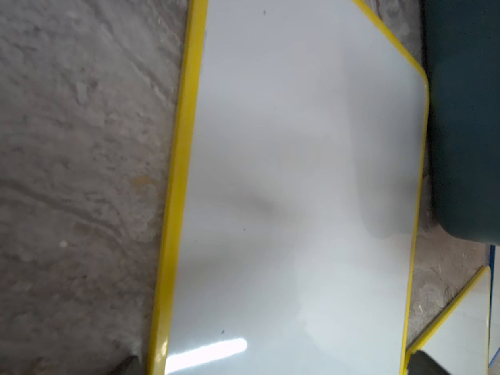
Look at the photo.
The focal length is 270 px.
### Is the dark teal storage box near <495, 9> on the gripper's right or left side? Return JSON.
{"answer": "right"}

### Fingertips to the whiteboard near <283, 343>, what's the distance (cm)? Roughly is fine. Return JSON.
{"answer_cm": 5}

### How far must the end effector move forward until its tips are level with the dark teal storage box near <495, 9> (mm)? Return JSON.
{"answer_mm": 146}

